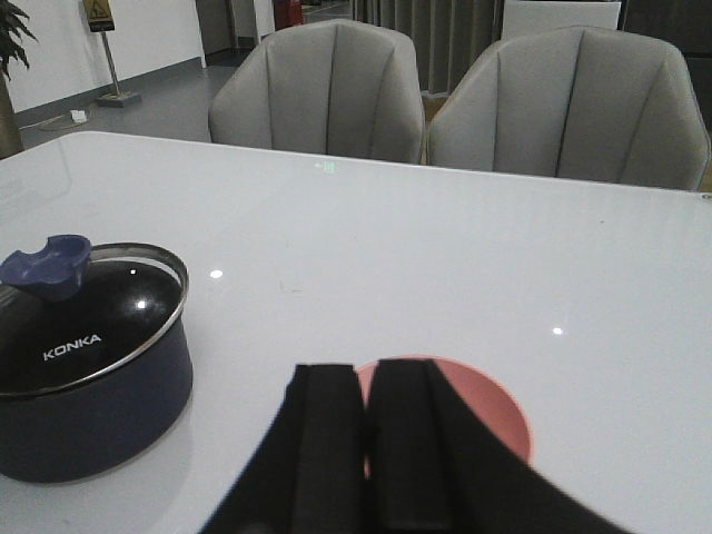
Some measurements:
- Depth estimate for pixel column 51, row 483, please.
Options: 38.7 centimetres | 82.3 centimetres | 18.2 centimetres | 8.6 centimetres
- 38.7 centimetres
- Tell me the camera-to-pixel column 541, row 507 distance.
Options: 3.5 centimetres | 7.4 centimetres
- 7.4 centimetres
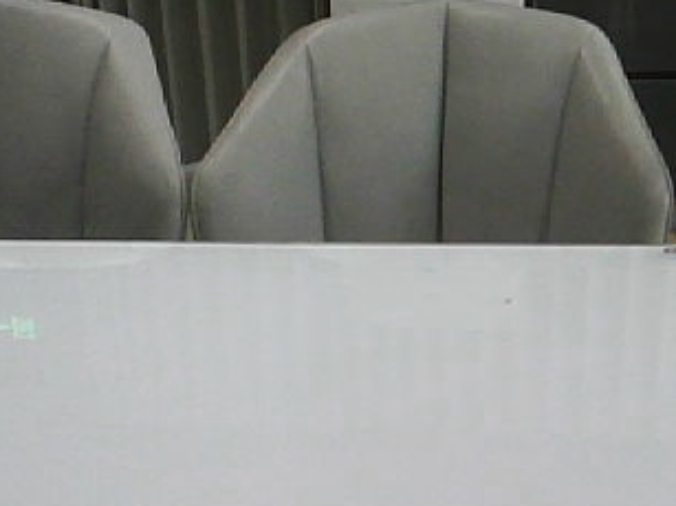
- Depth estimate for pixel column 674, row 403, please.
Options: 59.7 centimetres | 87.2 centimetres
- 59.7 centimetres
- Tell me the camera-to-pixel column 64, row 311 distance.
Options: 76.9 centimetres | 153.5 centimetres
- 76.9 centimetres
